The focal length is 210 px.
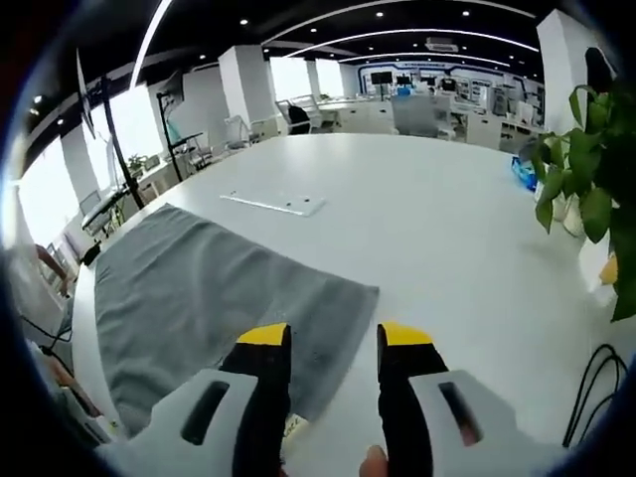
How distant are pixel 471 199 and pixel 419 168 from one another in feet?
0.525

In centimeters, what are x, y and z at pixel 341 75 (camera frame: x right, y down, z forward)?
(41.7, -527.2, 562.9)

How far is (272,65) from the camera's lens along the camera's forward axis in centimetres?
406.8

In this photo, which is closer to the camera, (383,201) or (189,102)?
(383,201)

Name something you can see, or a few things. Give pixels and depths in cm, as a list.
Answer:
- towel (199, 298): 22.0 cm

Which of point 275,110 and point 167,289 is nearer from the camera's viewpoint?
point 167,289

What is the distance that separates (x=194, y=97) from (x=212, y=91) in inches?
18.73

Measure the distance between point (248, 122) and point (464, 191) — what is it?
444.0 cm

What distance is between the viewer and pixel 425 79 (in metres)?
4.125

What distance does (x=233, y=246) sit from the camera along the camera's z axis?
0.971 ft

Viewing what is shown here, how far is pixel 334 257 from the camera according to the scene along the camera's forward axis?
25.2 cm

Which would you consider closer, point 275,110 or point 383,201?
point 383,201

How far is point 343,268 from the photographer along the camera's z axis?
0.776 feet

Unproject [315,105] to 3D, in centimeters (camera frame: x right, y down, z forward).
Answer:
(-17.6, -166.8, 242.3)

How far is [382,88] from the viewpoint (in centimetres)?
445.3

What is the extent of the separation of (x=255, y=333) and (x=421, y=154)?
1.925 ft

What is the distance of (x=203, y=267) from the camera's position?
266 mm

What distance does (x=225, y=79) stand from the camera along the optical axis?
3.317 meters
